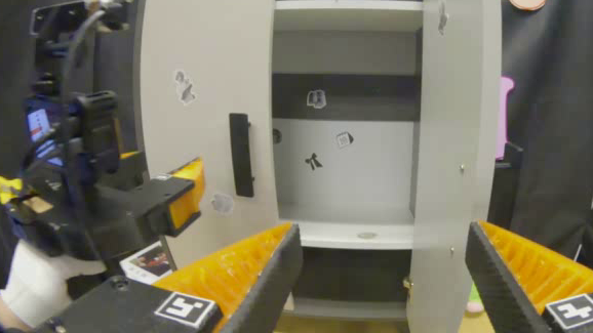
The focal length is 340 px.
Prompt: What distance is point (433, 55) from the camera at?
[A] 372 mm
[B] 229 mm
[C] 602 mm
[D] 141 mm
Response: A

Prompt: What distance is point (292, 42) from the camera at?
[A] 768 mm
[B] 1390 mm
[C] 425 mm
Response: A

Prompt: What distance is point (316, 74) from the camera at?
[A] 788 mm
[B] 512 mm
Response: A

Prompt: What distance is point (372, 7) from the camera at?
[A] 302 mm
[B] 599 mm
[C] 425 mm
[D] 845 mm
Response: C

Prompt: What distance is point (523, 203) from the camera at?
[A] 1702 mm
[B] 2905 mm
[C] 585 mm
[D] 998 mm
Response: D

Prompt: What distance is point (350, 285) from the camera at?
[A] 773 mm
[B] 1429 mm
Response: A

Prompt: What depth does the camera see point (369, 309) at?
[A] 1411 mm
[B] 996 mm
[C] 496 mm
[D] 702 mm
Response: D

